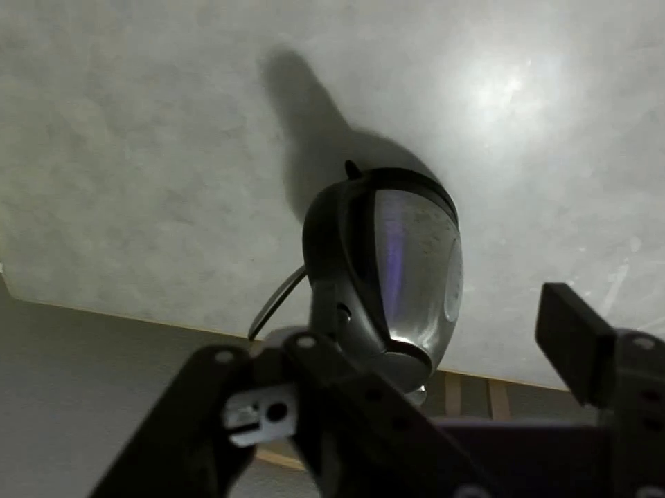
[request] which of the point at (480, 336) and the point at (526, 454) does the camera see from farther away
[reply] point at (480, 336)
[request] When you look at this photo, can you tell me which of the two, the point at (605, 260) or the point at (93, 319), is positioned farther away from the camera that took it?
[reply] point at (93, 319)
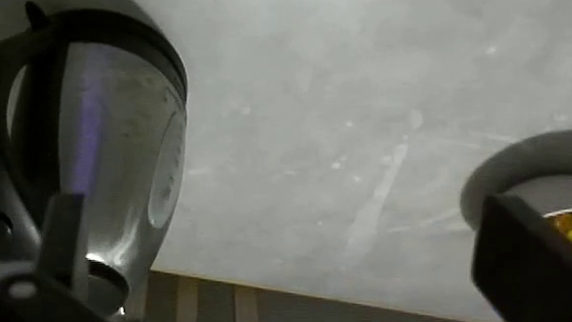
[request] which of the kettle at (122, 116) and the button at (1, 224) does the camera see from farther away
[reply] kettle
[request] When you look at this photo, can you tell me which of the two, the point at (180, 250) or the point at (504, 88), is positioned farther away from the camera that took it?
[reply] point at (180, 250)
